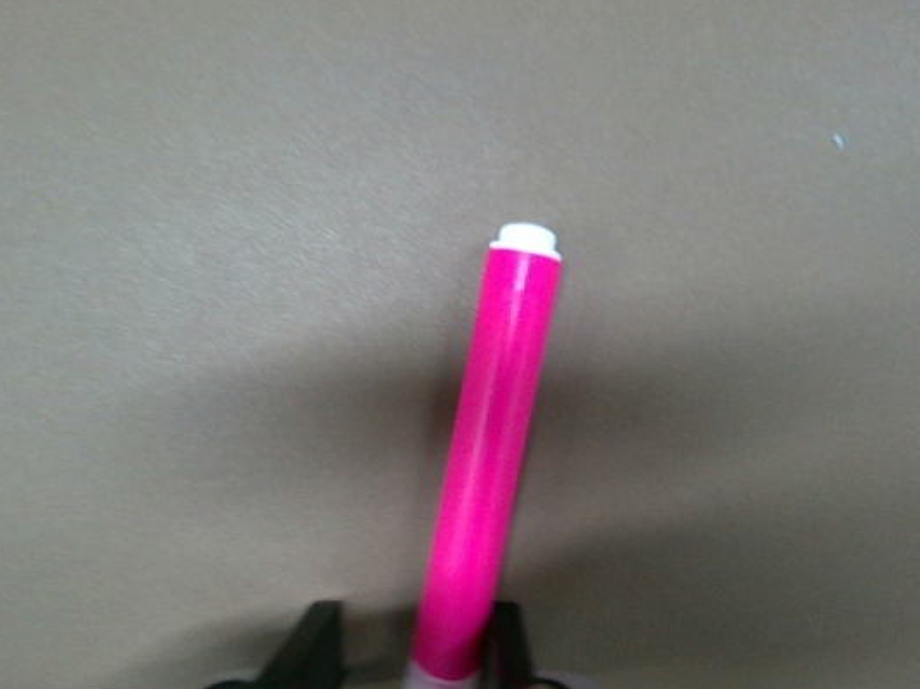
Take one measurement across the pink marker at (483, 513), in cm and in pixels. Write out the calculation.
Real size ≈ 1.4 cm
Endpoints: (439, 505), (509, 519)
Apparent size = √((509 − 439)² + (519 − 505)²) = 71 px
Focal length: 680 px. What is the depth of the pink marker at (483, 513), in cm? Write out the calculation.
Distance from the camera = focal length × real size / apparent size = 680 × 1.4 / 71 = 13.4 cm
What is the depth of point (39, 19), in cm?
13.4
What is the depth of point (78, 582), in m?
0.15
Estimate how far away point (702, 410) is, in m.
0.15
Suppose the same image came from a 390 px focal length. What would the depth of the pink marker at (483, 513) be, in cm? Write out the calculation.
Distance from the camera = focal length × real size / apparent size = 390 × 1.4 / 71 = 7.7 cm
